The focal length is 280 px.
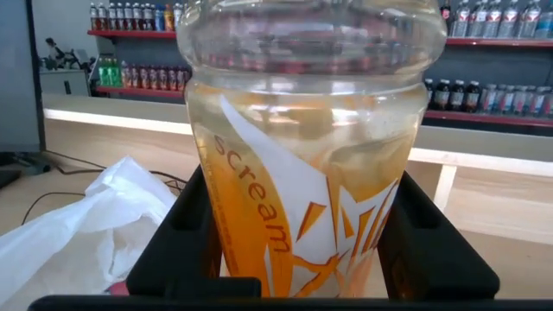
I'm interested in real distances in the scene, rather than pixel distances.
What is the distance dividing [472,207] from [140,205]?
0.504 meters

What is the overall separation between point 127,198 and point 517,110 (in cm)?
181.2

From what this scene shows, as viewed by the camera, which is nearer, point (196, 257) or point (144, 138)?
point (196, 257)

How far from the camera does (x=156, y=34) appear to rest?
171.2cm

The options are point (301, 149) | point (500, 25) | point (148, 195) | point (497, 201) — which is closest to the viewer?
point (301, 149)

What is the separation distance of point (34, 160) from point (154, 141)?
1.010 feet

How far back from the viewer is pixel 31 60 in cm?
47.5

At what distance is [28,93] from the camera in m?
0.481

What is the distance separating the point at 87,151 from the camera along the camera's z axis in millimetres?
642

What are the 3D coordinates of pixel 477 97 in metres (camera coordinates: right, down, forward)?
(1.055, -0.311, 1.483)

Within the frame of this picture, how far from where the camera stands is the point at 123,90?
1.795 m

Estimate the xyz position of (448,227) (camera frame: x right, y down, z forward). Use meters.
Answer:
(0.048, 0.020, 0.079)

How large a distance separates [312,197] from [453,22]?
1.756 m

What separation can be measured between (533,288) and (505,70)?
1.584 meters

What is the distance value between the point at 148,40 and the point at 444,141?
6.461 ft

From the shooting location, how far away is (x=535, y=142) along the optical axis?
0.408 m

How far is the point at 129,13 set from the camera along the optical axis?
1698 millimetres

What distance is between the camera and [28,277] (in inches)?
12.95

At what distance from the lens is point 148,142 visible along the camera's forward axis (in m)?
0.590

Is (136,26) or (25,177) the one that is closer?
(25,177)

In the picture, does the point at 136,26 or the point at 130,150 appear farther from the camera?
the point at 136,26

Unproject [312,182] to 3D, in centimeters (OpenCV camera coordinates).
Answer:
(0.9, 0.7, 7.0)

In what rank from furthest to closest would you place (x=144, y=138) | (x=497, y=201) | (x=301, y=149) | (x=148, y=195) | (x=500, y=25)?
(x=500, y=25), (x=144, y=138), (x=497, y=201), (x=148, y=195), (x=301, y=149)
